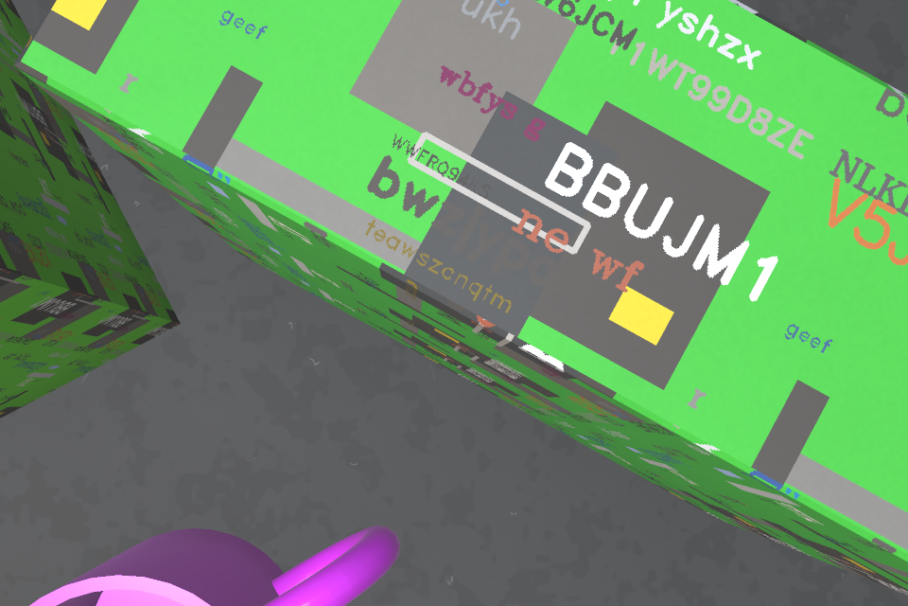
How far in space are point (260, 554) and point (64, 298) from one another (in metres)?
0.140

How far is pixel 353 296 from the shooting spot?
0.287 m

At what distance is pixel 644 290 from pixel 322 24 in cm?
5.3

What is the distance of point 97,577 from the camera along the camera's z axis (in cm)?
29.9

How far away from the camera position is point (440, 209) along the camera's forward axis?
17.5cm

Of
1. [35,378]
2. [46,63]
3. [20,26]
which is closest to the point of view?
[46,63]

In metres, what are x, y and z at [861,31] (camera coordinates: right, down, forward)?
(0.123, -0.082, 0.419)

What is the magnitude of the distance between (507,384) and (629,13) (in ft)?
0.436

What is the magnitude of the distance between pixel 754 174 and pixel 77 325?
18.9 centimetres

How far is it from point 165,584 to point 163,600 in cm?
10.4

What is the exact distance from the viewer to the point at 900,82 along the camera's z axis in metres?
0.419

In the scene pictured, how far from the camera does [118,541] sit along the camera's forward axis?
15.84 inches

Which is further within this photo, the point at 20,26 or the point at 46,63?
the point at 20,26

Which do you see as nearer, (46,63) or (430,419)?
(46,63)

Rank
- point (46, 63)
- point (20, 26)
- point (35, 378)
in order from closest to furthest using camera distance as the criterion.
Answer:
1. point (46, 63)
2. point (35, 378)
3. point (20, 26)

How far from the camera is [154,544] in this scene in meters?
0.362

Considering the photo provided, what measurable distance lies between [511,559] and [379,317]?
11.9 cm

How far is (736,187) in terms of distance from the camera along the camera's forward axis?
17.6 cm

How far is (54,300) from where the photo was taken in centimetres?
27.6

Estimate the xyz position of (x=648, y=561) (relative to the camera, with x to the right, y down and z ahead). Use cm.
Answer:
(5.7, 7.6, 40.7)

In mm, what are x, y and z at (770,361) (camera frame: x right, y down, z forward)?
(40, 7, 175)

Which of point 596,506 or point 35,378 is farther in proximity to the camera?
point 596,506

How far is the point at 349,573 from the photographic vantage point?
0.319m
